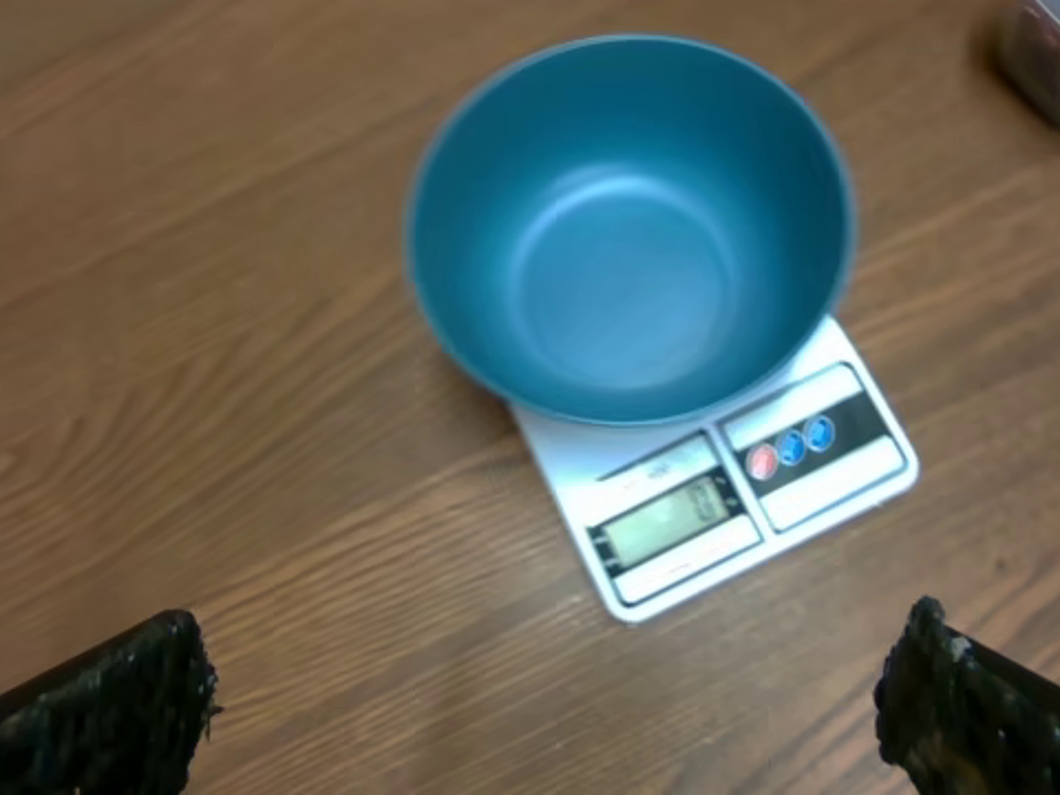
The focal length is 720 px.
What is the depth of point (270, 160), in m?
0.423
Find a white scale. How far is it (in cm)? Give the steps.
Pixel: (696, 495)
Endpoints: (566, 521), (868, 375)
Apparent span = sqrt((868 - 566)^2 + (521 - 375)^2) = 335 px
True span: about 15.3 cm
Distance = focal length * true span / apparent span = 720 * 15.3 / 335 = 32.9 cm
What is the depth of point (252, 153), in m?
0.425
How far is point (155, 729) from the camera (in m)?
0.084
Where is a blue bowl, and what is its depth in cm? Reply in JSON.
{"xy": [632, 230], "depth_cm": 34.5}
